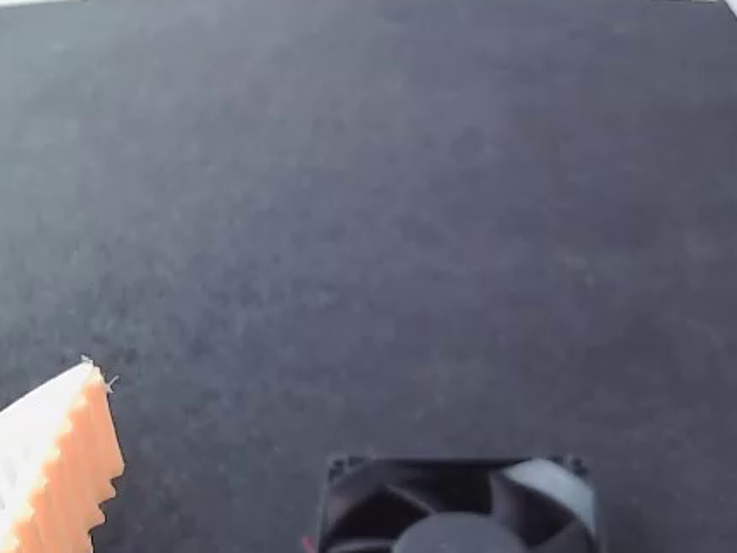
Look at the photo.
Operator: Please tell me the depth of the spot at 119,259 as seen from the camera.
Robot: about 509 mm
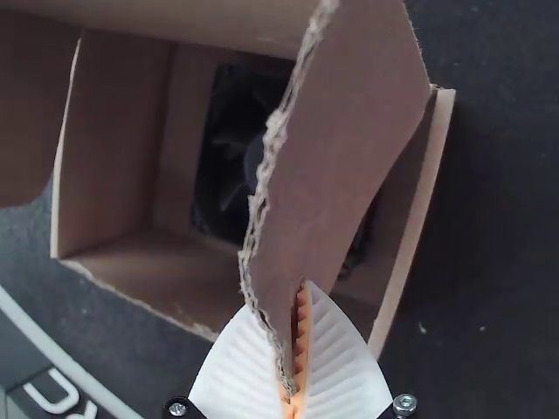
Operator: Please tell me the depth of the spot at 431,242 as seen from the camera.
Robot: about 251 mm
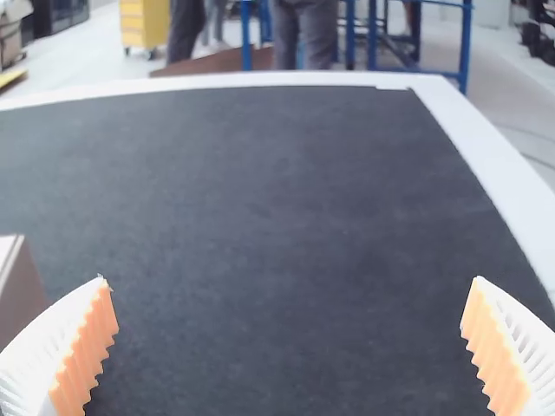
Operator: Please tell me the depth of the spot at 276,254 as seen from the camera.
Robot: about 450 mm
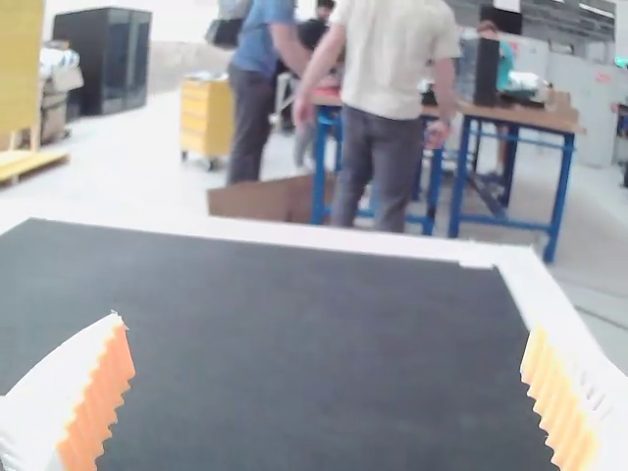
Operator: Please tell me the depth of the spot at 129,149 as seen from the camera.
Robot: about 5840 mm
